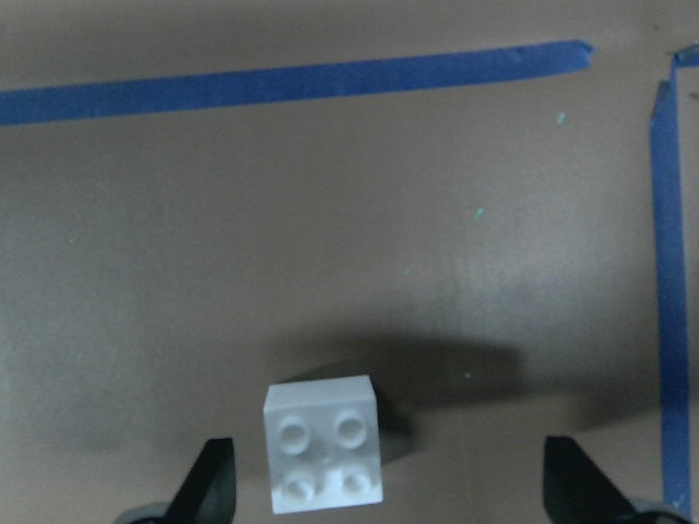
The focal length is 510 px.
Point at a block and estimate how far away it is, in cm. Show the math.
Pixel: (321, 423)
Endpoints: (268, 449), (378, 439)
Size in the image = √((378 - 268)² + (449 - 439)²) = 110 px
True size ≈ 3.1 cm
Distance from the camera = focal length · true size / size in the image = 510 · 3.1 / 110 = 14.4 cm
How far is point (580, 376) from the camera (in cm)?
17.0
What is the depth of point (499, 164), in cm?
16.2
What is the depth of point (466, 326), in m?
0.17
